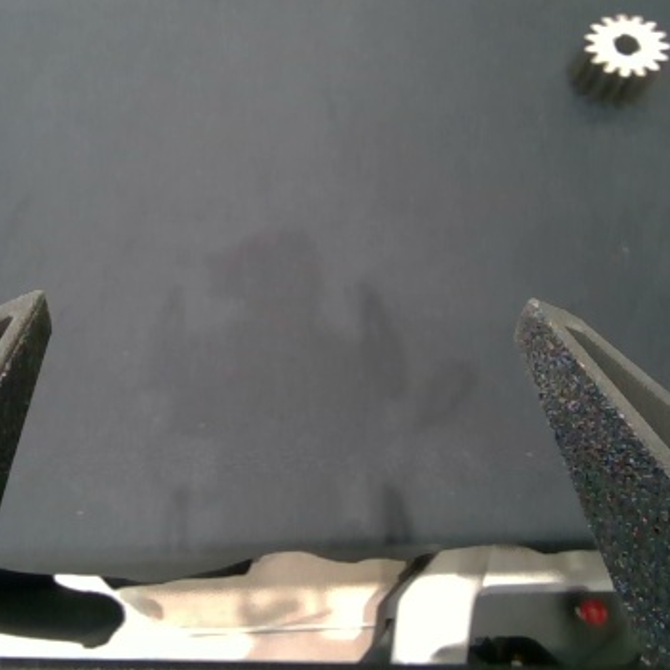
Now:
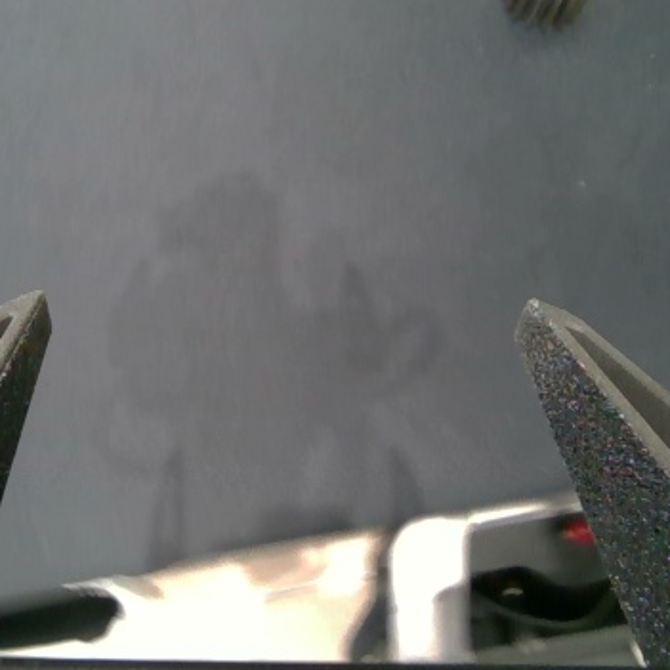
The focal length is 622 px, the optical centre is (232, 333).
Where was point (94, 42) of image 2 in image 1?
[187, 69]
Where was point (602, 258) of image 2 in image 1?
[637, 322]
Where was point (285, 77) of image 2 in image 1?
[356, 120]
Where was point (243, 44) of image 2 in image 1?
[322, 86]
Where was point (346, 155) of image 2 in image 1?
[404, 197]
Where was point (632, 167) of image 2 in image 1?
out of view
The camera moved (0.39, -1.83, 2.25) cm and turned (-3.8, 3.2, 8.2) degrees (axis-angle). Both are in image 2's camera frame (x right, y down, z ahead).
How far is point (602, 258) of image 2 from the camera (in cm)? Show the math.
In image 1: (637, 322)
Lens distortion: small
Corrected for the turn = (637, 322) rotated by (3.8, -3.2, -8.2) degrees = (583, 228)
Parallax in y = 228 - 258 = -30 px
Pixels from centre = 228 - 333 = -105 px
Depth = (focal length · move down - pixels from centre · move ahead) / parallax = (622 · (-1.83) - (-105) · 2.25) / (-30) = (-1138.26 - (-236.25)) / (-30) = -902.01 / (-30) = 30.1 cm
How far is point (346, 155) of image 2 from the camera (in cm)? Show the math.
In image 1: (404, 197)
Lens distortion: small
Corrected for the turn = (404, 197) rotated by (3.8, -3.2, -8.2) degrees = (346, 134)
Parallax in y = 134 - 155 = -21 px
Pixels from centre = 134 - 333 = -199 px
Depth = (focal length · move down - pixels from centre · move ahead) / parallax = (622 · (-1.83) - (-199) · 2.25) / (-21) = (-1138.26 - (-447.75)) / (-21) = -690.51 / (-21) = 32.9 cm
